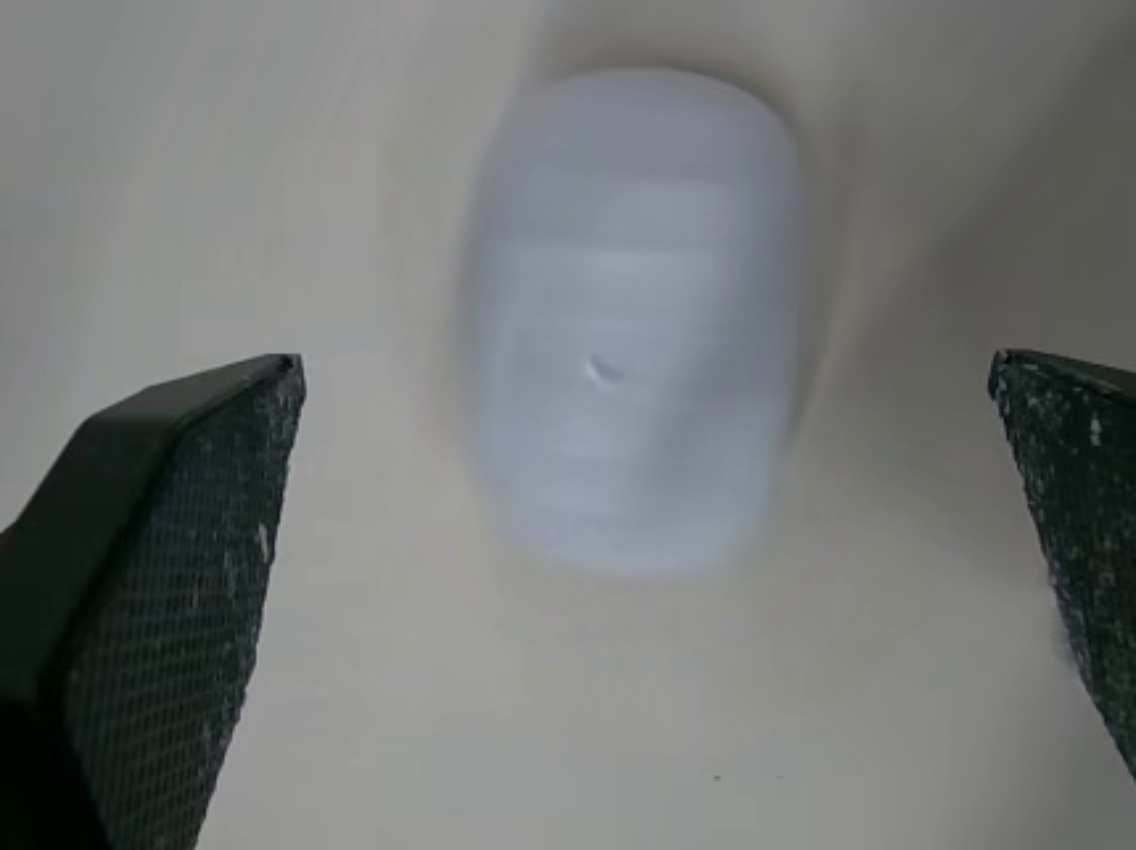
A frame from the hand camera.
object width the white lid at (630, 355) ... 1.6 inches
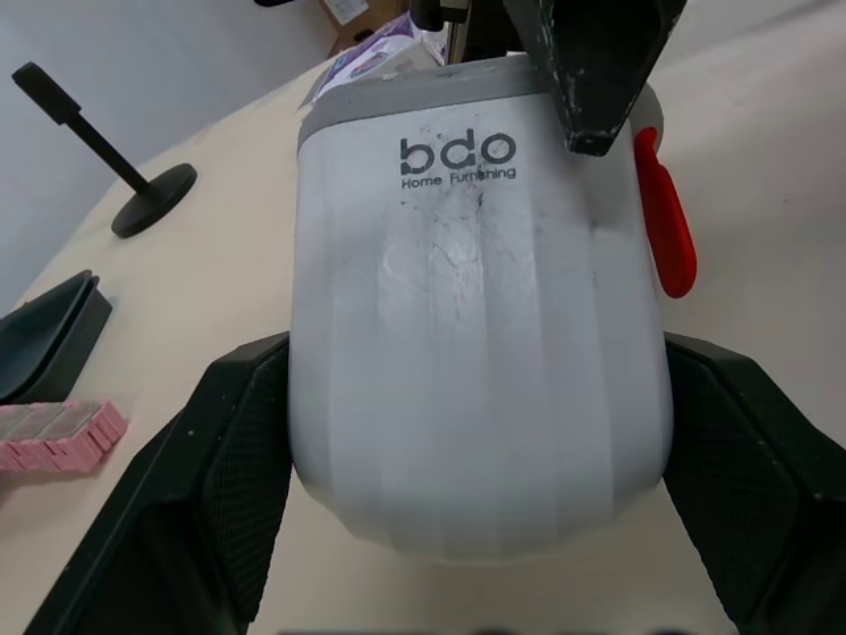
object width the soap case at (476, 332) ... 2.2 inches
